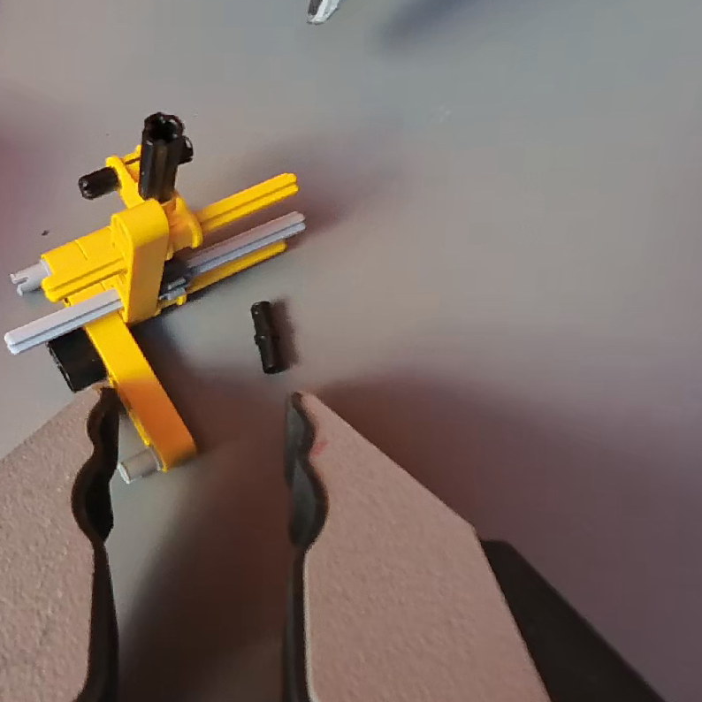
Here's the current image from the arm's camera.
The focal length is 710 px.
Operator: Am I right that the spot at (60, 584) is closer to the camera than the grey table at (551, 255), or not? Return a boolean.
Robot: true
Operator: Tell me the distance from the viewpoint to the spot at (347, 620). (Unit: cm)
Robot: 7.9
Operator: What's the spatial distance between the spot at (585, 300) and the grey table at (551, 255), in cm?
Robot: 1.4
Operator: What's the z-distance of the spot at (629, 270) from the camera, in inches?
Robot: 8.3
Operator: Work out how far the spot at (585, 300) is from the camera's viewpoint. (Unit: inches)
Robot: 7.9
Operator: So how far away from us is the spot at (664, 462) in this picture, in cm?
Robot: 18.9
